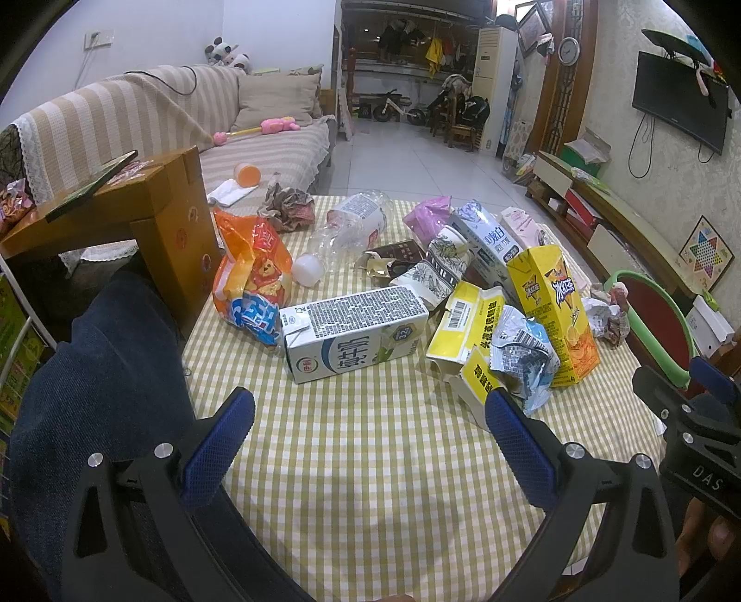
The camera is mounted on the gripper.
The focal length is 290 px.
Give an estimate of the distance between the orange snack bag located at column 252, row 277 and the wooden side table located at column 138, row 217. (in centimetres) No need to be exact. 14 centimetres
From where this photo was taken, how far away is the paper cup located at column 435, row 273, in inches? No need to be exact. 10 inches
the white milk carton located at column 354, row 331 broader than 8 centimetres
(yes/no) no
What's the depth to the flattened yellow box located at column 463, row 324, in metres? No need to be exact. 0.24 metres
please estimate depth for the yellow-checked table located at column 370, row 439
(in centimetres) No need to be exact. 19 centimetres
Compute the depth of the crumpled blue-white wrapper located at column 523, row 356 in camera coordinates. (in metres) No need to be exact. 0.19 metres
